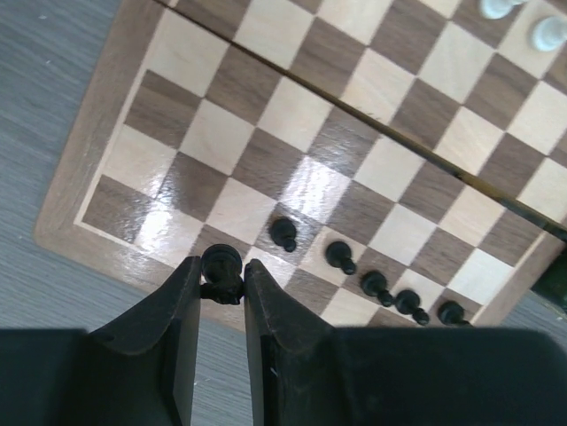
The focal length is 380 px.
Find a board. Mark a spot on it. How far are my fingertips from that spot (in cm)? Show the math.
Where the fingertips would meet: pixel (220, 264), depth ≈ 14.9 cm
Board: pixel (229, 153), depth ≈ 20.3 cm
Forward = object depth − fingertip depth = 20.3 − 14.9 = 5.4 cm
Right of the fingertips ≈ 0.3 cm
Down from the fingertips ≈ -5.2 cm
Straight-line distance = √(forward² + right² + down²) = √(5.4² + 0.3² + (-5.2)²) = 7.5 cm
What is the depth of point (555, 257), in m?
0.234
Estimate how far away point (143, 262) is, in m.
0.221
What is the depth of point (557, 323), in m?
0.282
